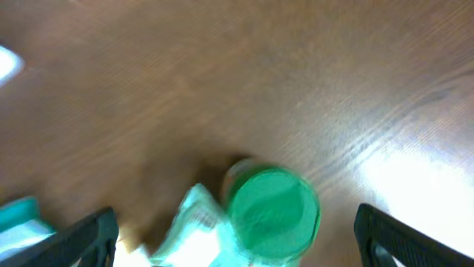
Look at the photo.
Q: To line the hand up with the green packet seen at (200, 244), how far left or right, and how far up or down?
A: About 33 mm left and 110 mm down.
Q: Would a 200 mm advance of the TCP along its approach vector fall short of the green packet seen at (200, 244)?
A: No.
